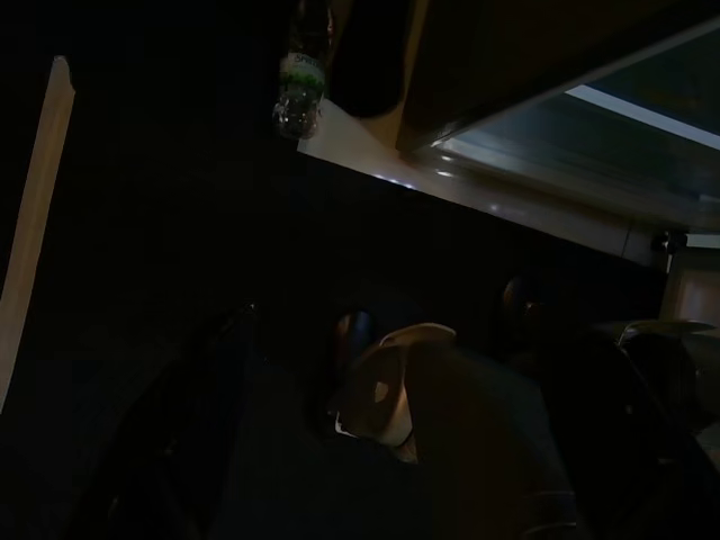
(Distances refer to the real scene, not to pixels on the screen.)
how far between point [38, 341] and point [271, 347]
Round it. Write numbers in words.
twenty-six centimetres
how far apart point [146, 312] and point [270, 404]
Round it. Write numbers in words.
nineteen centimetres
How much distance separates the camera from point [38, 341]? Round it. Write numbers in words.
fifty-one centimetres
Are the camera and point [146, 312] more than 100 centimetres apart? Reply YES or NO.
NO
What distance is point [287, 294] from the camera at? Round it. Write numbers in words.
sixty centimetres
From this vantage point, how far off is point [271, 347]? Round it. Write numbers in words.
sixty centimetres
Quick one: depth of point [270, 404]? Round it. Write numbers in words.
sixty centimetres
